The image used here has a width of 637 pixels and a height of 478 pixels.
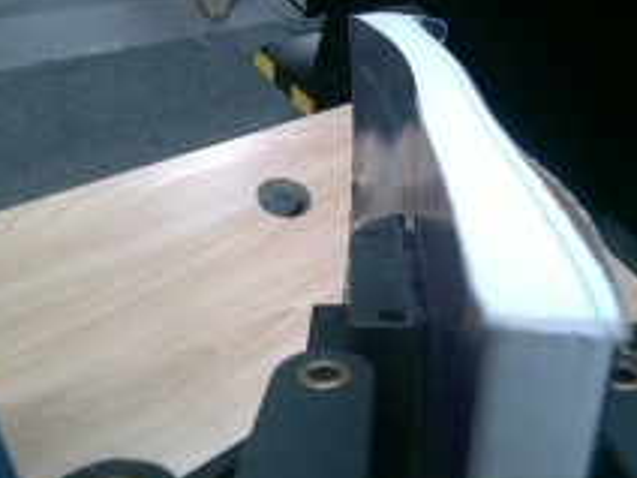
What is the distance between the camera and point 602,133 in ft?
4.60

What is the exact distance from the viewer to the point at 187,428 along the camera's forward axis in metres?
0.43

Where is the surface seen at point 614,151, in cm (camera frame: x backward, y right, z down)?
(-138.9, 65.4, -19.3)

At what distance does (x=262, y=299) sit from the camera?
513mm

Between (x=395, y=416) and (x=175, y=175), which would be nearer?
(x=395, y=416)

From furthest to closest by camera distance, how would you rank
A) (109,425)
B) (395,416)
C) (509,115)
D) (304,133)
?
(509,115), (304,133), (109,425), (395,416)

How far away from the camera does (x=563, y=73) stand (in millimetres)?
1455

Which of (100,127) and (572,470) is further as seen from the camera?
(100,127)

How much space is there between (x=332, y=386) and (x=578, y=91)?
152.5 cm

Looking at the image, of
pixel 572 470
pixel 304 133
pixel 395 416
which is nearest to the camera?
pixel 572 470

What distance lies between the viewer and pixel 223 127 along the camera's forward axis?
155.8 centimetres

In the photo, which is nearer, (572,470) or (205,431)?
(572,470)

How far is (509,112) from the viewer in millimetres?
1633

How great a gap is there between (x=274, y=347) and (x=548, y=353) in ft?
1.46

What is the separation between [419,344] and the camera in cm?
7.6

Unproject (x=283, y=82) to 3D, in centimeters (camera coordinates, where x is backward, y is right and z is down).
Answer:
(-173.1, -8.8, -41.4)

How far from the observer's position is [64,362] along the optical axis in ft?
1.47

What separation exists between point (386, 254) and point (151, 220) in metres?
0.47

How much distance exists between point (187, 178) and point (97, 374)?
0.20 meters

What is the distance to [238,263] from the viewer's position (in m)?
0.53

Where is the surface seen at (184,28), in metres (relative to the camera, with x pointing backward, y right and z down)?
(-1.787, -0.359, -0.571)

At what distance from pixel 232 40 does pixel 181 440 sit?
60.72 inches

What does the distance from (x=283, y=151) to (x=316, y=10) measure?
1.18 metres
